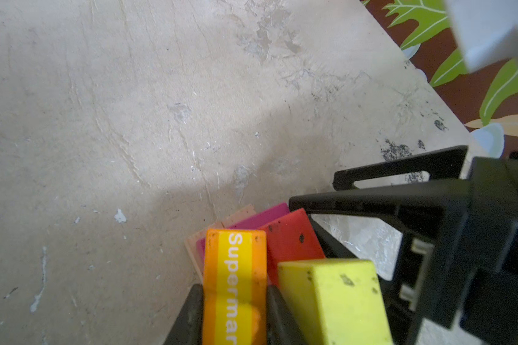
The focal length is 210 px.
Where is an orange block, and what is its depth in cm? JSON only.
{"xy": [234, 283], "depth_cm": 8.9}
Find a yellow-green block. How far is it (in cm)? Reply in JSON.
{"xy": [330, 290], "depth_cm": 7.6}
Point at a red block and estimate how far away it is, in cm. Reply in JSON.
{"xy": [291, 238], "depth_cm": 11.1}
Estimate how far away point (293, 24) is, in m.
0.244
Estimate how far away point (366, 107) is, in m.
0.235
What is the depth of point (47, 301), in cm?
10.9
